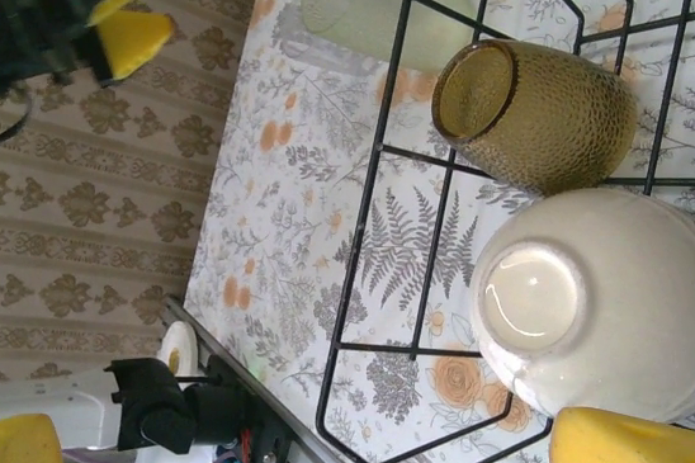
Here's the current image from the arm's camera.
Operator: Please check if the amber-brown cup seen at column 533, row 113's width goes beyond 10 cm. Reply YES or NO.
Robot: NO
Operator: I want to know how far the cream bowl seen at column 587, row 283 is from the amber-brown cup seen at column 533, row 113. Report lengths in cm. Roughly is fine.
Robot: 8 cm
Operator: How far back from the lens is the cream bowl seen at column 587, row 283, in cm? Roughly is fine.
Robot: 19 cm
